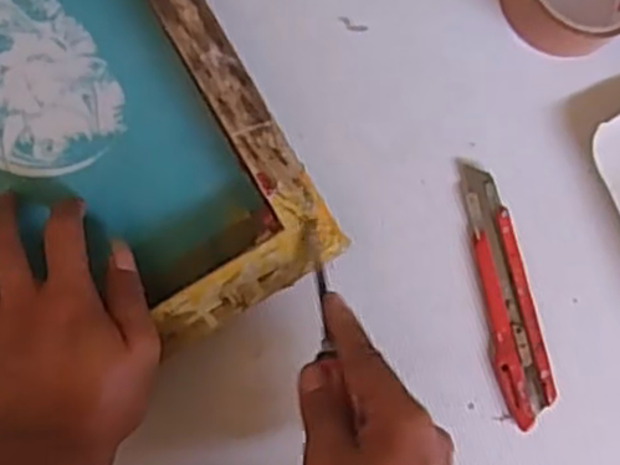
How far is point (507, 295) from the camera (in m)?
0.514
